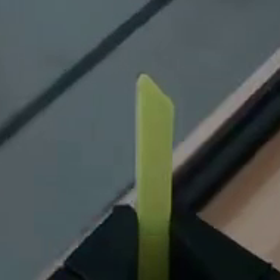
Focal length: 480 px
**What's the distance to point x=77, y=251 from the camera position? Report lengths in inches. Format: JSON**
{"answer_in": 3.1}

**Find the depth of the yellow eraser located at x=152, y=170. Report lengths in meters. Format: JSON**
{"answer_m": 0.100}

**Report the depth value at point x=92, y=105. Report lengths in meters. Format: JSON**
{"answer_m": 1.529}

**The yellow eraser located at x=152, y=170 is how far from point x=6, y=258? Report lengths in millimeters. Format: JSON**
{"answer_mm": 1264}

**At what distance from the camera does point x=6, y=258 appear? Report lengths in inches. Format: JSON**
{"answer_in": 50.0}

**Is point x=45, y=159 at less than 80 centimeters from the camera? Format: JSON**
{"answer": false}

